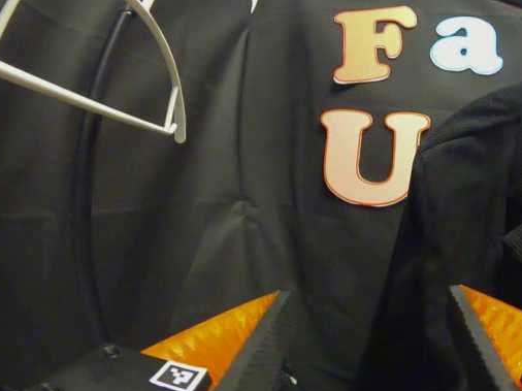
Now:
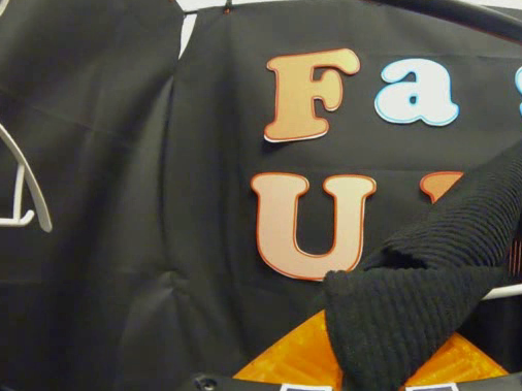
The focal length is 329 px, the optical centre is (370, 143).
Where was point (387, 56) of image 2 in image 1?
[441, 13]
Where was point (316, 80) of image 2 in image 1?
[378, 32]
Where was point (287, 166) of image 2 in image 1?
[352, 104]
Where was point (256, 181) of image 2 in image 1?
[325, 116]
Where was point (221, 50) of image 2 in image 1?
[290, 5]
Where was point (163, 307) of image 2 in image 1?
[232, 232]
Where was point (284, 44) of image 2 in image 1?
[348, 1]
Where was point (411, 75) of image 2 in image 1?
[461, 31]
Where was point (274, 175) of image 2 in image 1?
[342, 112]
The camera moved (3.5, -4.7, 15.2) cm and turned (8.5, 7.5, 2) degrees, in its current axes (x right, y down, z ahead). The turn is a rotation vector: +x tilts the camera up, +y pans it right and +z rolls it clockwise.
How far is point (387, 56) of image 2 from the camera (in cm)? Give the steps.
Same point in image 1: (441, 13)
Lens distortion: too large to triangulate
Estimated depth: about 97.7 cm
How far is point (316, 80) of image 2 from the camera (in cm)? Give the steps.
Same point in image 1: (378, 32)
Lens distortion: too large to triangulate
Estimated depth: about 95.8 cm
